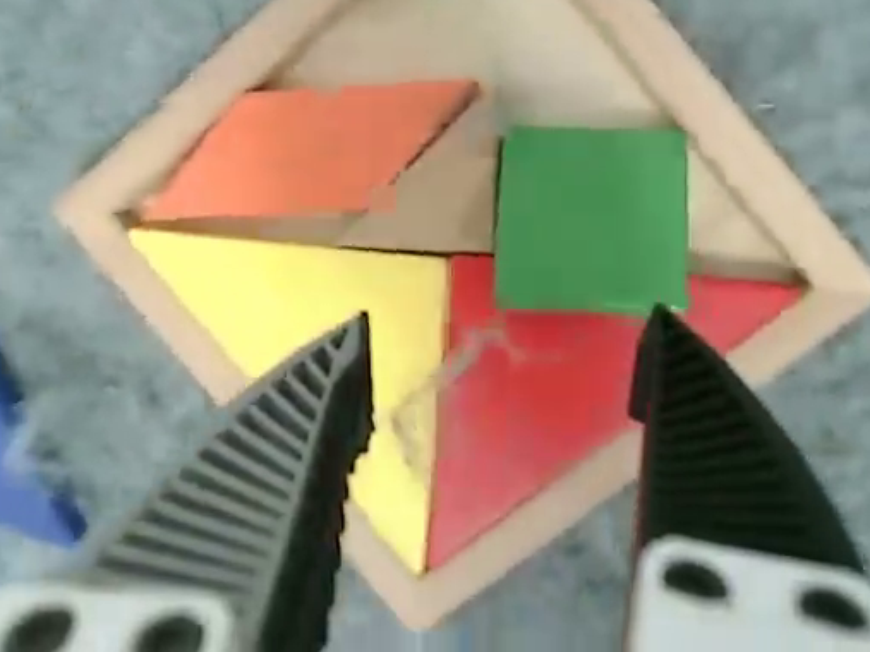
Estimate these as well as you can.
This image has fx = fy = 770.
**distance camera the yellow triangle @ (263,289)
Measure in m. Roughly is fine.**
0.16 m from the camera.

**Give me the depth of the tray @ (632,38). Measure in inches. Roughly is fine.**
The depth is 6 in.

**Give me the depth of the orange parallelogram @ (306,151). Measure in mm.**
About 160 mm from the camera.

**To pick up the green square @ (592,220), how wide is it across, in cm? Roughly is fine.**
I'd estimate 4 cm.

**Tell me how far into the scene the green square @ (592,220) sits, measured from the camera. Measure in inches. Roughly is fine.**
6 in.

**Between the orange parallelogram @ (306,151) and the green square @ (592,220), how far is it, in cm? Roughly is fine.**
Looks like 6 cm.

